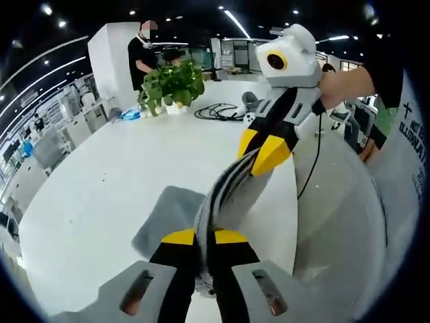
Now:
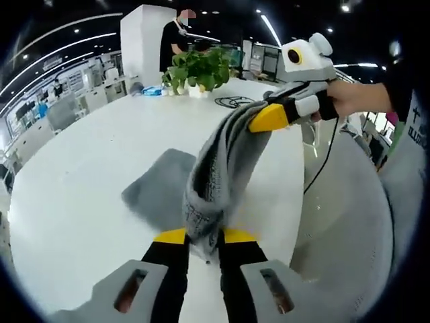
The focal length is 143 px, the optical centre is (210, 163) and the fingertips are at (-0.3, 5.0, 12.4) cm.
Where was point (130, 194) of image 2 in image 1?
[140, 240]
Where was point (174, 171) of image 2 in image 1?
[176, 211]
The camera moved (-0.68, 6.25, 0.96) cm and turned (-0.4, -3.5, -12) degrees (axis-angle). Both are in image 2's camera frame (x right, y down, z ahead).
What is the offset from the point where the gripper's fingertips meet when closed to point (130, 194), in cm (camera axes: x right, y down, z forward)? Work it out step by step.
Same point in image 1: (140, 240)
Lens distortion: too large to triangulate
Depth ≈ 25.6 cm
Right of the camera ≈ -16.3 cm
Down from the camera ≈ 6.2 cm
Offset = (right, down, depth) - fingertips = (-16.3, 6.2, 25.6) - (-0.3, 5.0, 12.4) = (-16.0, 1.2, 13.2) cm
Would the fingertips close on that exact spot? no
